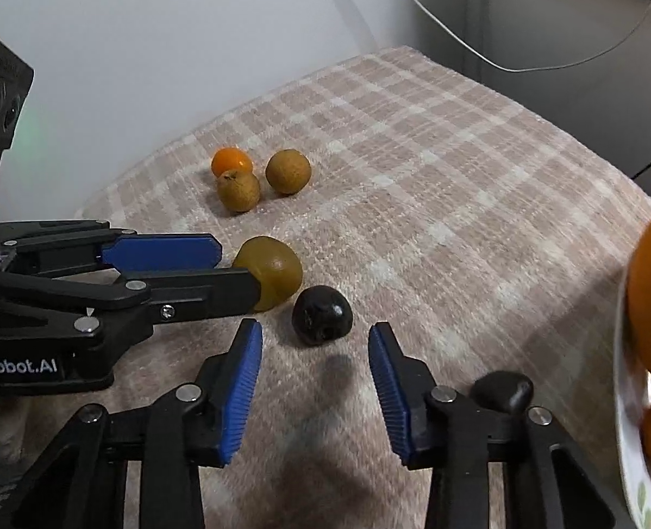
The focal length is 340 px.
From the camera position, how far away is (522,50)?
0.294 meters

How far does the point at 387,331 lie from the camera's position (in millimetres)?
110

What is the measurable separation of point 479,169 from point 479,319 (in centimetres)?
10.0

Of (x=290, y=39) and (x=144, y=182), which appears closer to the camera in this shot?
(x=144, y=182)

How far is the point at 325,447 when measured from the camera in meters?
0.116

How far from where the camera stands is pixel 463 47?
0.369 meters

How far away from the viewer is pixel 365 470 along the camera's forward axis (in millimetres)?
109

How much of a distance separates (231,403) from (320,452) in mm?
58

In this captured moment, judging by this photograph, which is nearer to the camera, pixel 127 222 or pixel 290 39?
pixel 127 222

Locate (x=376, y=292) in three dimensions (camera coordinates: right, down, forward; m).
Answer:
(0.024, 0.013, 0.154)

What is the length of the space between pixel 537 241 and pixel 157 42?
295 mm

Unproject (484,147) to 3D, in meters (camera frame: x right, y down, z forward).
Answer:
(0.109, -0.078, 0.198)

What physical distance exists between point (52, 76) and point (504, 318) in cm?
33.1

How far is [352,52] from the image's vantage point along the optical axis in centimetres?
30.0

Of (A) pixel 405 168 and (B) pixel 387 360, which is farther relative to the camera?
(A) pixel 405 168

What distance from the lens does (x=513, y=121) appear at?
210 mm

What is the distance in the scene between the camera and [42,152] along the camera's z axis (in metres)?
0.189

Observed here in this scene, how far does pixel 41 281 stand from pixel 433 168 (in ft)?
0.675

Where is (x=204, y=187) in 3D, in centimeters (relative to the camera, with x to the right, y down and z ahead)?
(-8.1, -5.2, 21.1)

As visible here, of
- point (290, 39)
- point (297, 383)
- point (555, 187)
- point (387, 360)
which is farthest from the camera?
point (290, 39)

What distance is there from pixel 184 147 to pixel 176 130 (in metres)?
0.030

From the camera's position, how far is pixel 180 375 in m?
0.139

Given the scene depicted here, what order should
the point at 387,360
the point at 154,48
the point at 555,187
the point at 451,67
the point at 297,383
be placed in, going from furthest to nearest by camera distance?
the point at 451,67 → the point at 154,48 → the point at 555,187 → the point at 297,383 → the point at 387,360
